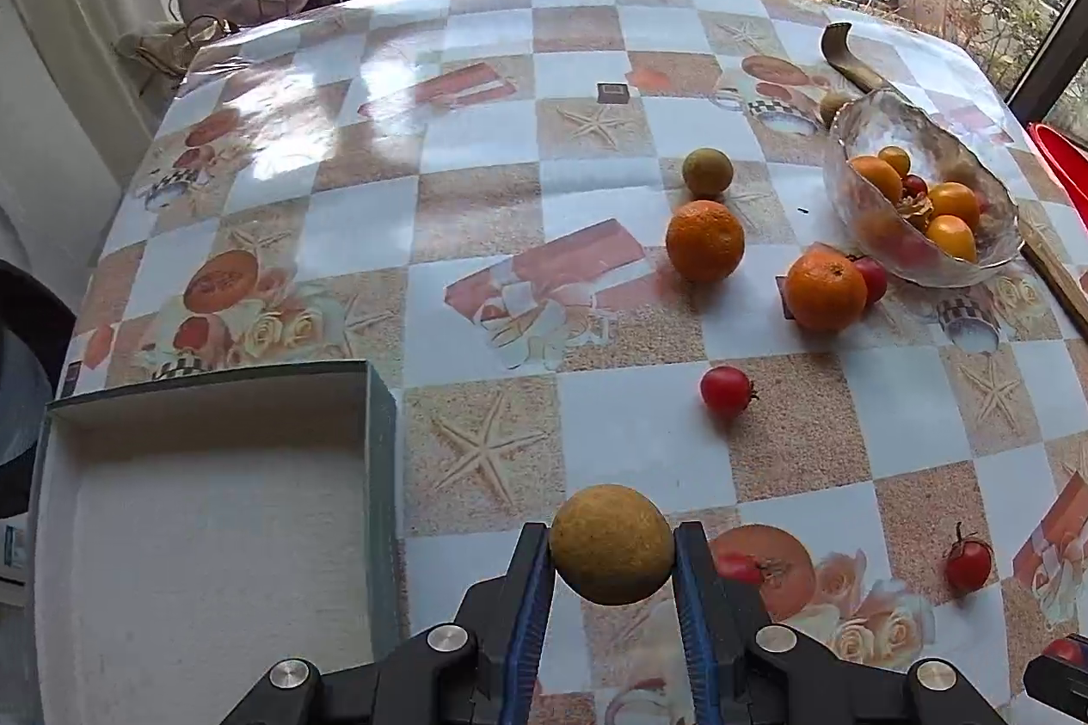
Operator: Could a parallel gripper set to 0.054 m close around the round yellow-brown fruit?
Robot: Yes.
